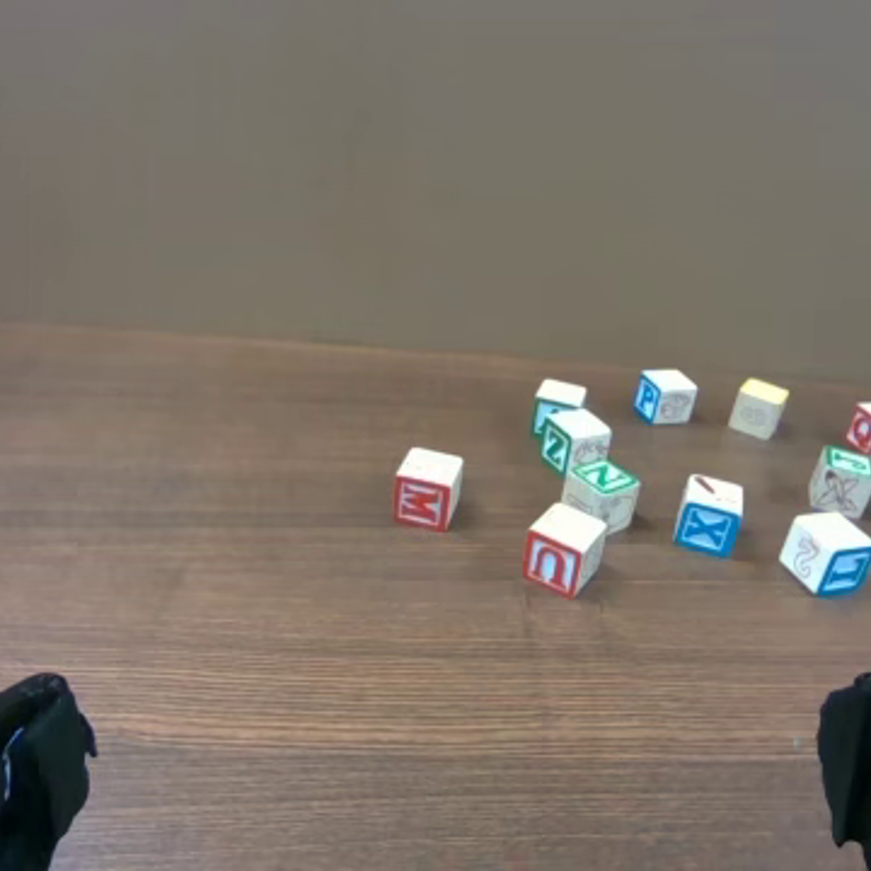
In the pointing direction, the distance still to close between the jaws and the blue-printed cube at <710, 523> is 29 cm.
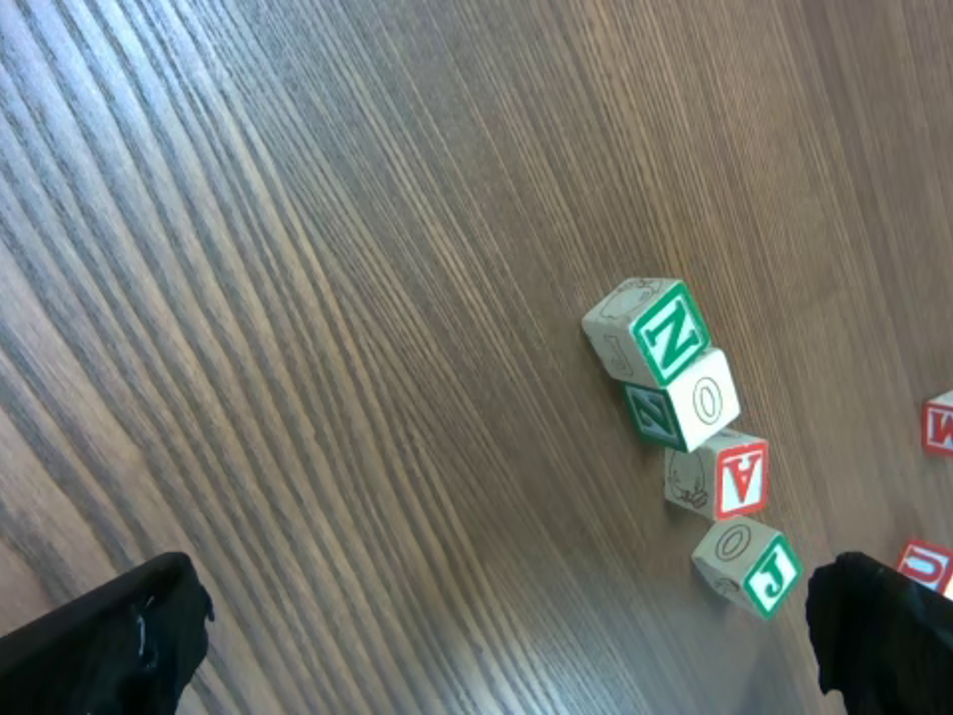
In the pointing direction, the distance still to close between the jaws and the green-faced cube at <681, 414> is 13 cm.
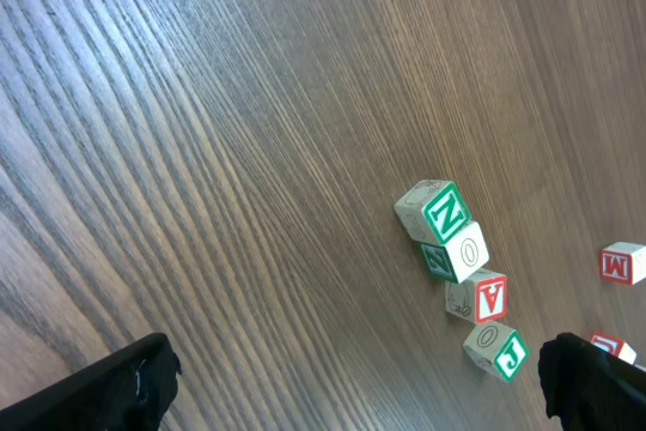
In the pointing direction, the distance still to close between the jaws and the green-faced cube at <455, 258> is 13 cm.
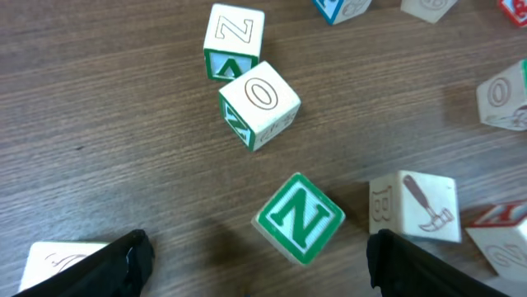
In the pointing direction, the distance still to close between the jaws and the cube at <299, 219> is 2 cm.
